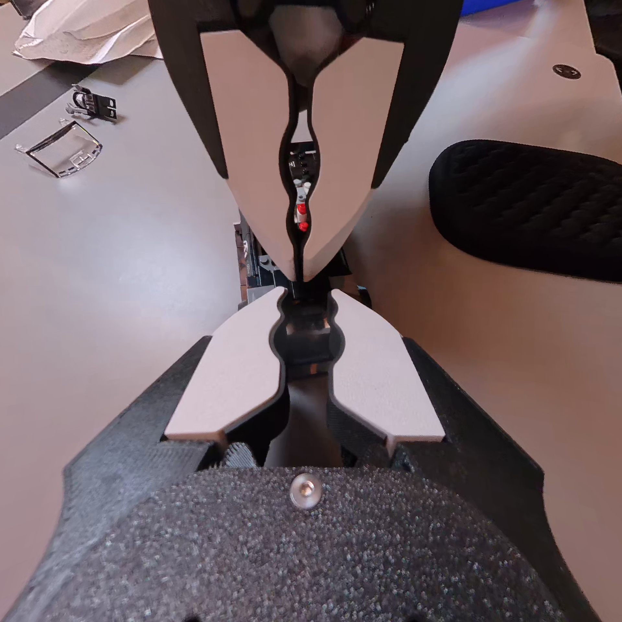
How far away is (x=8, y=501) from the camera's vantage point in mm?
125

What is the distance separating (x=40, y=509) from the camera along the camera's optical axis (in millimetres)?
125

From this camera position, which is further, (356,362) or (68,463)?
(68,463)

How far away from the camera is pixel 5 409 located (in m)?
0.142

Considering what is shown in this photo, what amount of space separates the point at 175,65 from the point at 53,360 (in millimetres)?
168

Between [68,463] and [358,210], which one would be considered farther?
[68,463]

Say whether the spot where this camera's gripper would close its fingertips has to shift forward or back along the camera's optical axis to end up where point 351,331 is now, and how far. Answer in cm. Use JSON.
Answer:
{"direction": "back", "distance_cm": 4.7}

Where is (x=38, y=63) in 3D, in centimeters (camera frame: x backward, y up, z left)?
(-27.9, 26.5, 29.2)

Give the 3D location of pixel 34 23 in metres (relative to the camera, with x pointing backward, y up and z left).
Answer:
(-0.229, 0.252, 0.242)

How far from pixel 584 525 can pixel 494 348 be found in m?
0.096

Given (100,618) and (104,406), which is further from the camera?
(104,406)

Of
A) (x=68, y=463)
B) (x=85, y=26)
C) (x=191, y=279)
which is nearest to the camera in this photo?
(x=68, y=463)

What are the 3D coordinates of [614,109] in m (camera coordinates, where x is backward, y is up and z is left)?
(-0.303, 0.233, -0.351)

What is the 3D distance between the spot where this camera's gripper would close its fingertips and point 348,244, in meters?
0.079

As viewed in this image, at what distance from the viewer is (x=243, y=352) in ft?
0.282

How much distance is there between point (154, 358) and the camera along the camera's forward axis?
0.158 meters

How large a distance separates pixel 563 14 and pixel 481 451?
0.723 m

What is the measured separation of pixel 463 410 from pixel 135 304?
0.621 ft

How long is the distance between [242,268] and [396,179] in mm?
162

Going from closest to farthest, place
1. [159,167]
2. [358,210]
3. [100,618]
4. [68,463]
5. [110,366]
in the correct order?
1. [100,618]
2. [358,210]
3. [68,463]
4. [110,366]
5. [159,167]

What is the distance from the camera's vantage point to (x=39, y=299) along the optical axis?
16.9 cm

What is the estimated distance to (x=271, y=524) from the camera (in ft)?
0.147

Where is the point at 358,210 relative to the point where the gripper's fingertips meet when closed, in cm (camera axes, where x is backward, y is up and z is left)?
(3.5, 3.2, -2.1)

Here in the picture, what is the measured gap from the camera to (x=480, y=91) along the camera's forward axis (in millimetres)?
305

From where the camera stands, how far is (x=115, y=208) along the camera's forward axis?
20.4 centimetres

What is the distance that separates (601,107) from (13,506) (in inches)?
24.06

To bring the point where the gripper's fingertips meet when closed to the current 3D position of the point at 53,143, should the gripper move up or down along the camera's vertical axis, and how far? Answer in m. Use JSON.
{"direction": "up", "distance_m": 0.137}
